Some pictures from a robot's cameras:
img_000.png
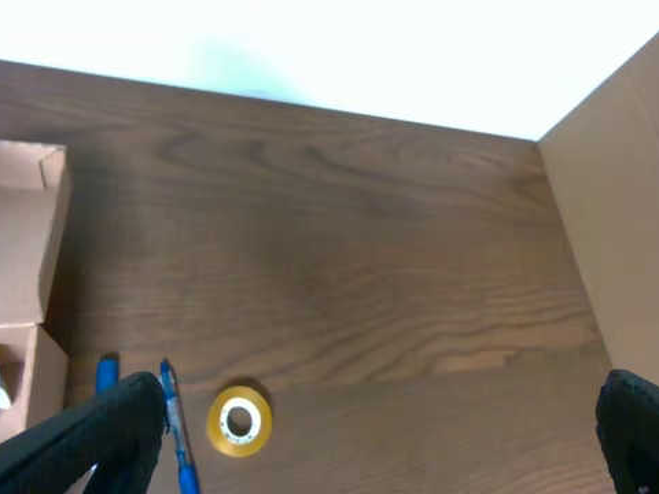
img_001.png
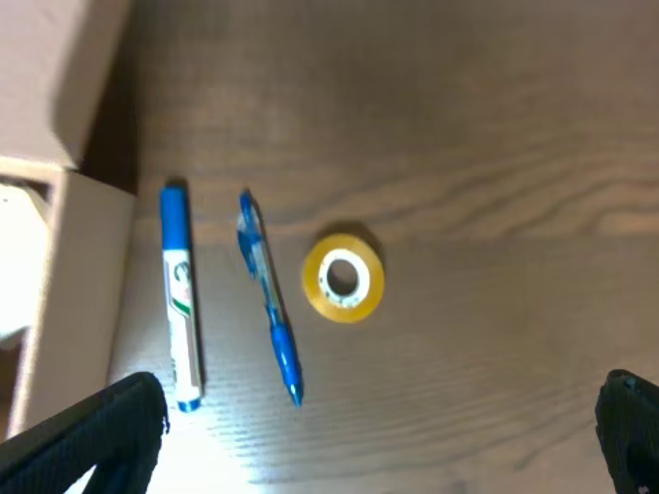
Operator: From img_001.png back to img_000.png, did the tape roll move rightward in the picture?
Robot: no
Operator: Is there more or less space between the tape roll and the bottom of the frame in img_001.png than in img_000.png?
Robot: more
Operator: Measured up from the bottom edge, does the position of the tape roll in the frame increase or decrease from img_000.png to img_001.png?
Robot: increase
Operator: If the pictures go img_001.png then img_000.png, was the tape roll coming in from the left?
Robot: no
